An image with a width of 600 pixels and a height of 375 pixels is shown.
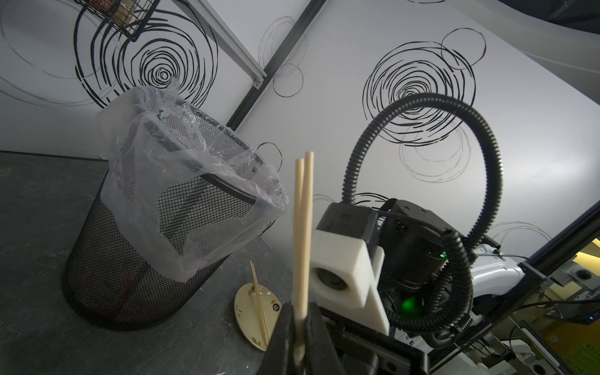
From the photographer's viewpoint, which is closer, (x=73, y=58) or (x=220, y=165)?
(x=220, y=165)

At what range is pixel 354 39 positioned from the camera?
0.720 metres

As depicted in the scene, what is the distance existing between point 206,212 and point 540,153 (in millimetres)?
879

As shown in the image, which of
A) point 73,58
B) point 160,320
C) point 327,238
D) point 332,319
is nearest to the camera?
point 327,238

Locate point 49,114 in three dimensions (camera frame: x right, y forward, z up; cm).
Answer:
(-48.7, 41.0, 13.9)

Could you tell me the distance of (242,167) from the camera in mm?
415

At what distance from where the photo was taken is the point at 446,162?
0.656 metres

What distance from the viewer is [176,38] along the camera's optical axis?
49.5 centimetres

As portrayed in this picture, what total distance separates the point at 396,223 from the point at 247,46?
0.692m

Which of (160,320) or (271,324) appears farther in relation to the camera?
(271,324)

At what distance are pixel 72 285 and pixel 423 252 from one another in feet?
1.391

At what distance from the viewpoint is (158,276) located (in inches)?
10.47

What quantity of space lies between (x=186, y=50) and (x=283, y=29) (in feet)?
1.172

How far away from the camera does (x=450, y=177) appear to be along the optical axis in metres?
0.654

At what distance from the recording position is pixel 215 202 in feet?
0.751

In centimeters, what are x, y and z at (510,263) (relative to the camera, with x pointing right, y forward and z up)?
(33.3, 32.7, -10.8)

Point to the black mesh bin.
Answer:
(130, 259)

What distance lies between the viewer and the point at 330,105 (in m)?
0.745

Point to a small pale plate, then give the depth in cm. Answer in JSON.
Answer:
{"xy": [247, 305], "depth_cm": 47.8}
